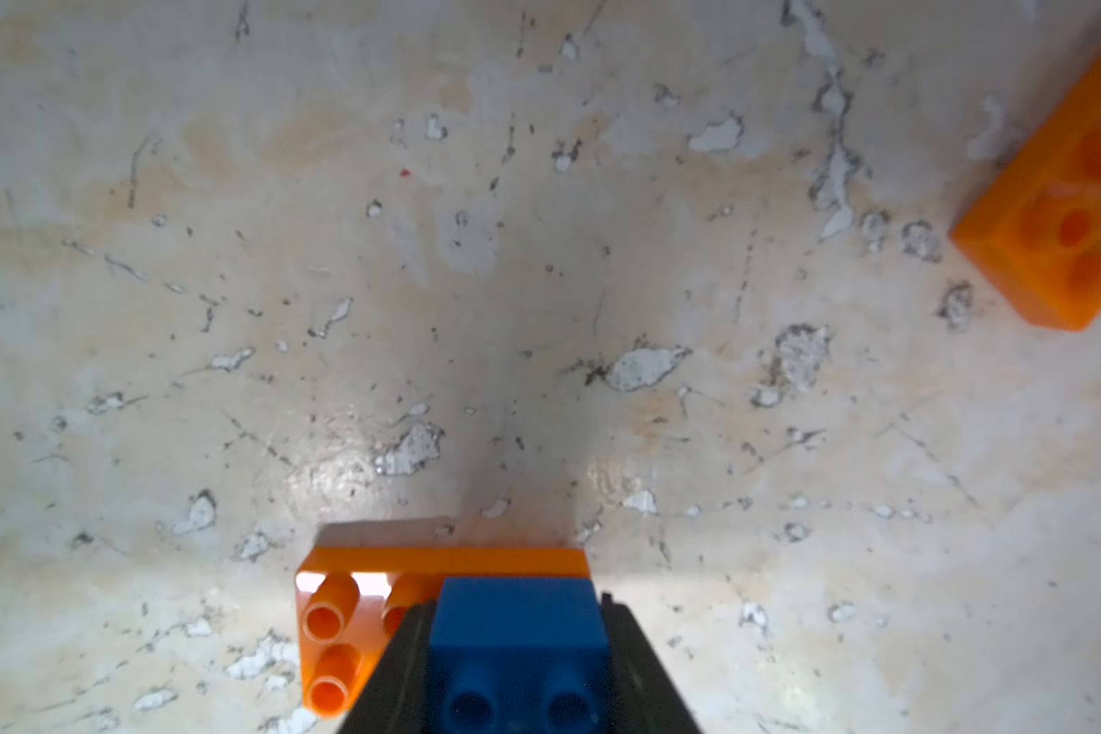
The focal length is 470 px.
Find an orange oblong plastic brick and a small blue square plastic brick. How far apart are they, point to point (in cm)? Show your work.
Orange oblong plastic brick: pixel (1053, 232), depth ≈ 9.2 cm
Small blue square plastic brick: pixel (518, 642), depth ≈ 7.6 cm
Difference in the image plane ≈ 12.5 cm
Depth difference = 9.2 − 7.6 = 1.6 cm
Straight-line distance = √(difference in the image plane² + depth difference²) = √(12.5² + 1.6²) = 12.6 cm
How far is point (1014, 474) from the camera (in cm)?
11.5
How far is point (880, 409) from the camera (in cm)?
10.9
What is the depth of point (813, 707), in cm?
12.8
